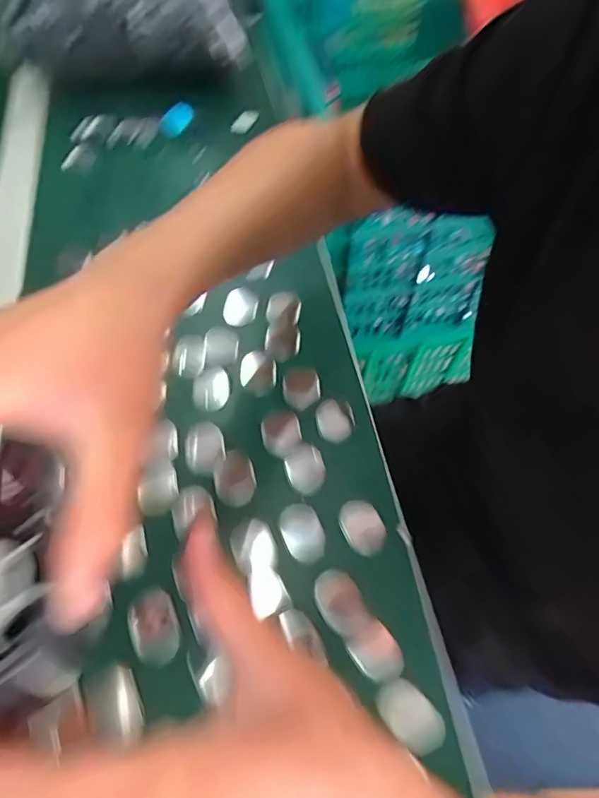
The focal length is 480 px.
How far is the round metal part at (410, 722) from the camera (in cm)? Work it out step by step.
Opposite edges: (384, 685), (436, 749)
Actual span: about 5.1 cm
Span in the image = sqrt((436 - 384)^2 + (749 - 685)^2) = 82 px
Distance = focal length * actual span / span in the image = 480 * 5.1 / 82 = 29.9 cm
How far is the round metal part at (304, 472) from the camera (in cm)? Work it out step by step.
Opposite edges: (304, 443), (304, 495)
Actual span: about 4.0 cm
Span in the image = 495 - 443 = 52 px
Distance = focal length * actual span / span in the image = 480 * 4.0 / 52 = 36.9 cm
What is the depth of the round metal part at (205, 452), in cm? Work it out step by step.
Opposite edges: (204, 422), (204, 475)
Actual span: about 4.2 cm
Span in the image = 475 - 422 = 53 px
Distance = focal length * actual span / span in the image = 480 * 4.2 / 53 = 38.0 cm
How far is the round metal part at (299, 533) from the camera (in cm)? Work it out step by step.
Opposite edges: (291, 505), (314, 562)
Actual span: about 4.5 cm
Span in the image = sqrt((314 - 291)^2 + (562 - 505)^2) = 61 px
Distance = focal length * actual span / span in the image = 480 * 4.5 / 61 = 35.4 cm
